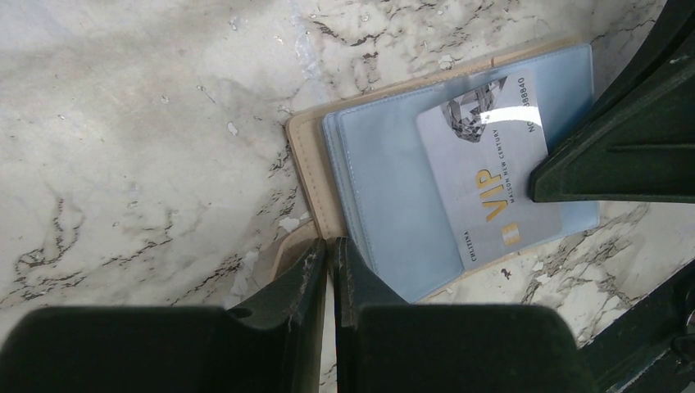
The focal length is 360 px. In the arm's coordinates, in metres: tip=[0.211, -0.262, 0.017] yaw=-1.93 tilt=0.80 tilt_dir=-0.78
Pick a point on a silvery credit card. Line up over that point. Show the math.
Silvery credit card: at (490, 168)
Where the gripper would land: (328, 241)
Gap right in the picture ~ 0.075 m
Gap up in the picture ~ 0.031 m
Picture right, in the arm's axes = (cos(yaw), sin(yaw)) = (cos(-1.93), sin(-1.93)) = (-0.352, -0.936)
Picture up, in the arm's axes = (-sin(yaw), cos(yaw)) = (0.936, -0.352)
Move = gap right * picture right + gap up * picture up = 0.075 * (-0.352, -0.936) + 0.031 * (0.936, -0.352) = (0.003, -0.081) m
New position = tip + move = (0.211, -0.262) + (0.003, -0.081) = (0.214, -0.343) m
Length of the move = sqrt(0.003**2 + (-0.081)**2) = 0.081 m
Already lined up (within 0.02 m)? 0.081 >= 0.02, so no
